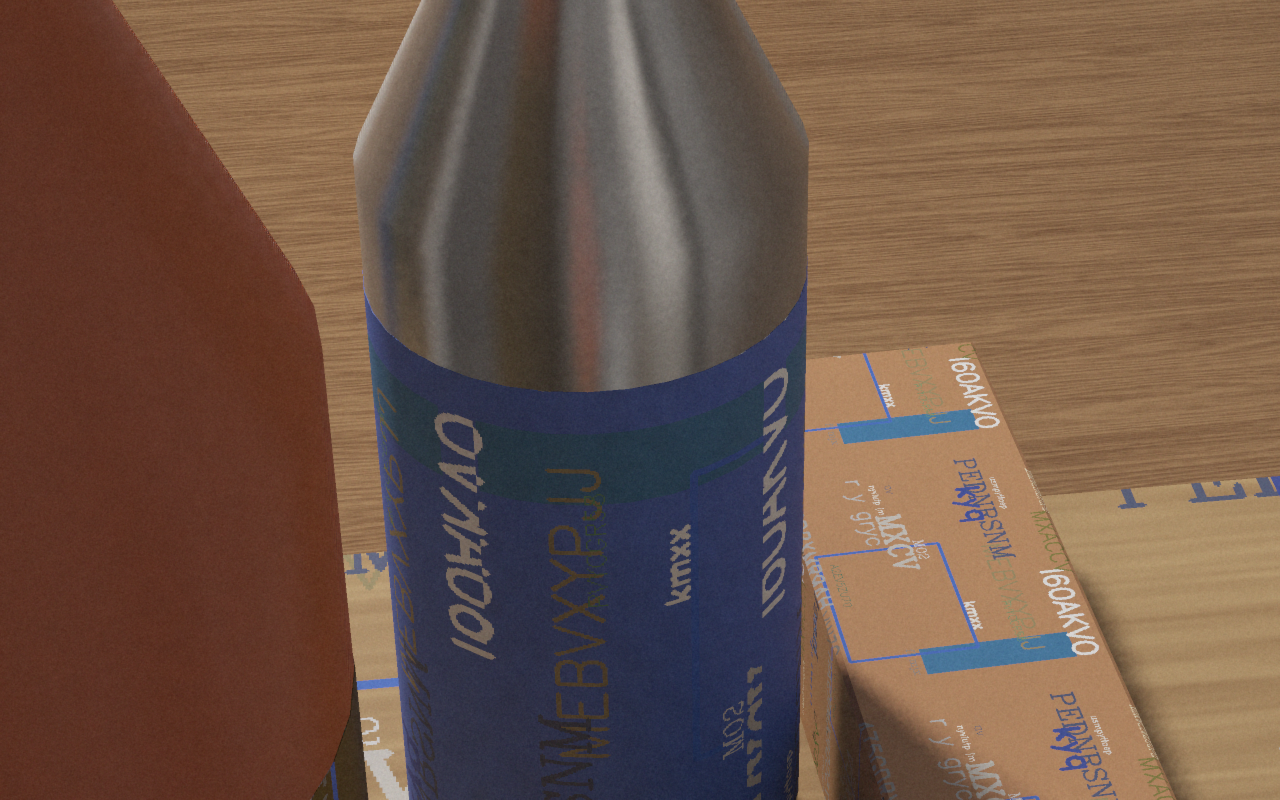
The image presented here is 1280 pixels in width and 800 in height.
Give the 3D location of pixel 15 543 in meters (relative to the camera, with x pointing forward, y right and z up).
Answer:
(0.220, -0.047, -0.011)

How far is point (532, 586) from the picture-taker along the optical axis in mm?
396

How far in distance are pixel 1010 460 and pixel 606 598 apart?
0.368ft

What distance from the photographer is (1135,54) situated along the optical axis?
7.006ft

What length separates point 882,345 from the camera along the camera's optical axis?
1.838m

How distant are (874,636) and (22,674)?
0.242 m

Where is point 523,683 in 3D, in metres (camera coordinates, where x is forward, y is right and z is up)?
(0.407, -0.016, -0.039)

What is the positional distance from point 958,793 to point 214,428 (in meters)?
0.213

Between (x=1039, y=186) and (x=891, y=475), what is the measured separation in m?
1.532

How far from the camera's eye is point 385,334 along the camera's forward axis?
1.277 feet

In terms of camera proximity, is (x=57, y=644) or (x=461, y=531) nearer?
(x=57, y=644)

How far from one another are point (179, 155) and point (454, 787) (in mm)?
208

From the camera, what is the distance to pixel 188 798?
24.0cm

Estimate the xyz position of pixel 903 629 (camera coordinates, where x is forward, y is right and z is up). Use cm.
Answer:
(45.0, 4.1, -3.5)

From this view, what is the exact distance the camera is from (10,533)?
0.219 meters

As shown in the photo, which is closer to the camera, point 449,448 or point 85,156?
point 85,156

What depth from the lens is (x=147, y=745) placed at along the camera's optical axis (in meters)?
0.234

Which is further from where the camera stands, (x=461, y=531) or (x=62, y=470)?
(x=461, y=531)

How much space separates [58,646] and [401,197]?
0.518 feet

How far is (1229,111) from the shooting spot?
206.6 cm

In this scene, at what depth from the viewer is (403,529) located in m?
0.408
